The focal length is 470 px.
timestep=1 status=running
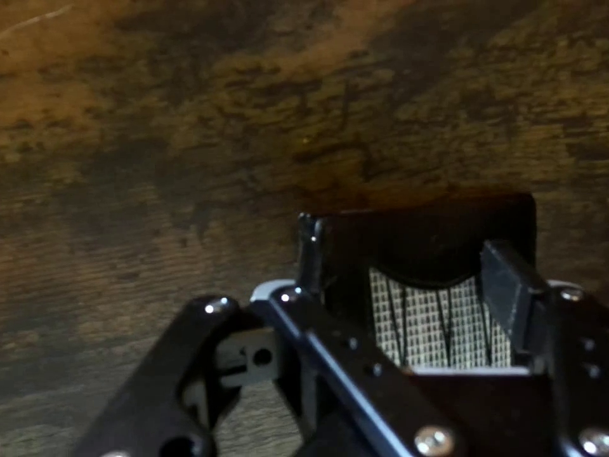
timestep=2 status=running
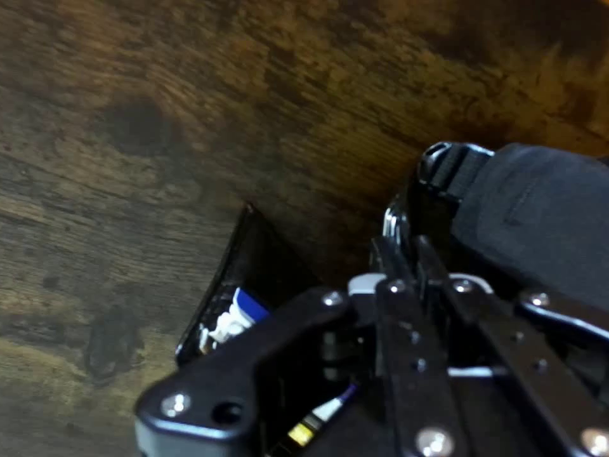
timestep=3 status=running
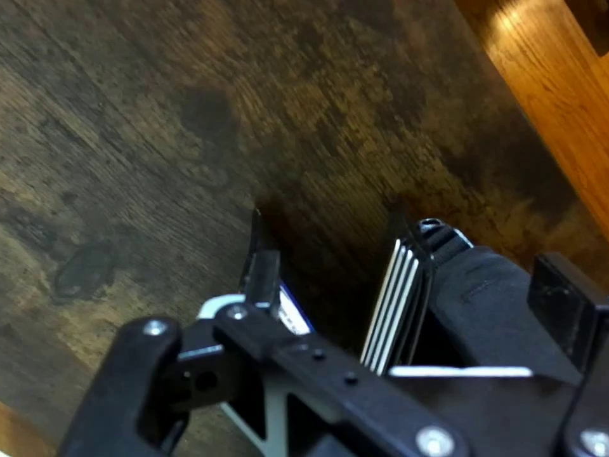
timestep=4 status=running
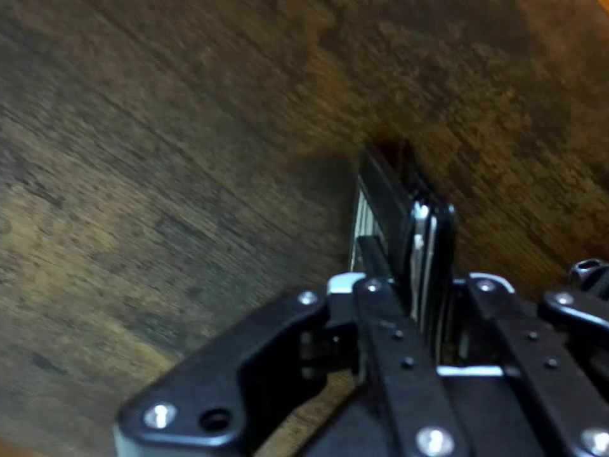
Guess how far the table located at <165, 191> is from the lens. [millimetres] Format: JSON {"answer_mm": 212}
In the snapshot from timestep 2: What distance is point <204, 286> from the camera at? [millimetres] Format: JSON {"answer_mm": 236}
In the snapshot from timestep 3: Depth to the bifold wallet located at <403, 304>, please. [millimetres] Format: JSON {"answer_mm": 200}
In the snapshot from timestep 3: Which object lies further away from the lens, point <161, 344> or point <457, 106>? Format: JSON {"answer": "point <457, 106>"}
